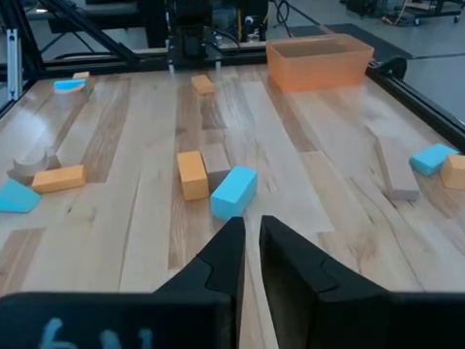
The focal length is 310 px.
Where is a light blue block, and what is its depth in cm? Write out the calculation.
Location: (15, 199)
Opposite edges: (12, 211), (14, 180)
Size in pixels = √((14 - 12)² + (211 - 180)²) = 31 px
True size ≈ 3.9 cm
Distance from the camera = focal length × true size / size in pixels = 310 × 3.9 / 31 = 39.0 cm
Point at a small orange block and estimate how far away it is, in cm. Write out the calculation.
Location: (58, 179)
Opposite edges: (32, 184), (85, 175)
Size in pixels = √((85 - 32)² + (184 - 175)²) = 54 px
True size ≈ 6.4 cm
Distance from the camera = focal length × true size / size in pixels = 310 × 6.4 / 54 = 36.7 cm
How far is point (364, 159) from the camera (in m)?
0.429
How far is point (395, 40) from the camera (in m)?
3.828
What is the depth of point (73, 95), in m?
0.589
